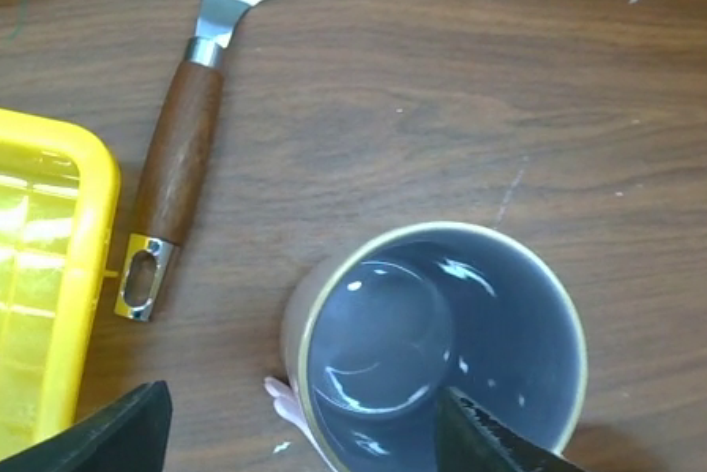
To get the metal spatula at pixel (190, 155) more centred, should the arm rotate the camera a bit left?
Options: yes | no
Answer: yes
If a robot told to pick up whichever of the metal spatula at pixel (190, 155) or the mug at pixel (434, 362) is on the right grabbed the wrong one, which did it grab?
Options: the metal spatula | the mug
Answer: the metal spatula
